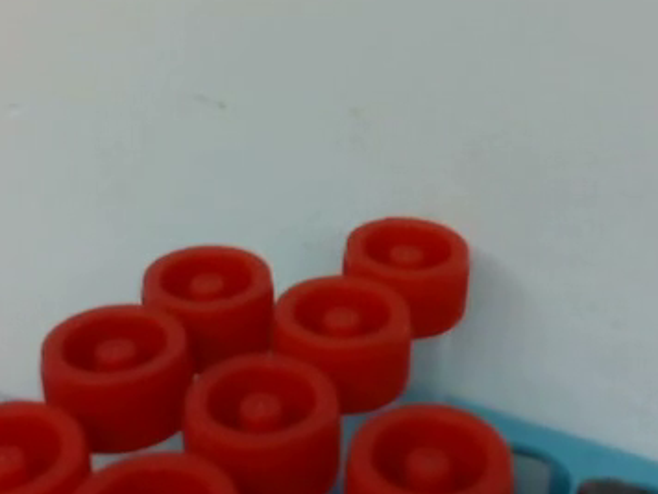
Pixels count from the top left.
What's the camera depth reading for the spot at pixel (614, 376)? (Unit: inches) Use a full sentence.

The distance between the lens and the spot at pixel (614, 376) is 9.9 inches.

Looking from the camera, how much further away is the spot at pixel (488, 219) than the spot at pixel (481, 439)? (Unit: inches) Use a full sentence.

The spot at pixel (488, 219) sits deeper in the scene than the spot at pixel (481, 439), by 3.0 inches.

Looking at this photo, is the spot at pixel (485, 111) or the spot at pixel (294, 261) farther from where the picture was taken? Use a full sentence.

Of the two, the spot at pixel (485, 111) and the spot at pixel (294, 261), the farther is the spot at pixel (294, 261).

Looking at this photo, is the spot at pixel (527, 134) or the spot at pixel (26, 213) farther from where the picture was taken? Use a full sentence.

Between the spot at pixel (527, 134) and the spot at pixel (26, 213), the object deeper in the scene is the spot at pixel (26, 213).

